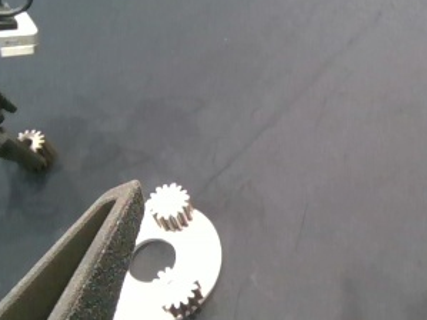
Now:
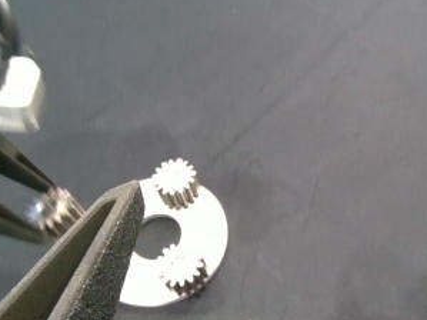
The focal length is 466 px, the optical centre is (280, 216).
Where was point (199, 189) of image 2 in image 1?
[193, 212]
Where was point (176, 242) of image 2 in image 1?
[171, 265]
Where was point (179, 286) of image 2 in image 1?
[174, 308]
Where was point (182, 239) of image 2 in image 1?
[176, 262]
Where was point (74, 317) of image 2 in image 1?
on the gripper
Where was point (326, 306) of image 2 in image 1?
out of view
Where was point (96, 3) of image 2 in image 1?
[91, 34]
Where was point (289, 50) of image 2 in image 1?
[278, 75]
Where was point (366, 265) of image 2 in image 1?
[356, 282]
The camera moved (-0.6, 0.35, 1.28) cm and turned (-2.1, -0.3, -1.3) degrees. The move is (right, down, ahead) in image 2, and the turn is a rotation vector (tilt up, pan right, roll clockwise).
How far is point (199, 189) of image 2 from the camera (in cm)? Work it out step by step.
Match in image 1: (193, 212)
Lens distortion: small
Corrected for the turn = (193, 212) rotated by (2.1, 0.3, 1.3) degrees = (196, 193)
Shift in y = 193 − 189 = 4 px, too small to triangulate
Depth ≈ 45.7 cm
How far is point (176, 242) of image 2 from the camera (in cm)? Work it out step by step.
Match in image 1: (171, 265)
Lens distortion: small
Corrected for the turn = (171, 265) rotated by (2.1, 0.3, 1.3) degrees = (173, 245)
Shift in x = 173 − 176 = -3 px, too small to triangulate
Depth ≈ 44.6 cm
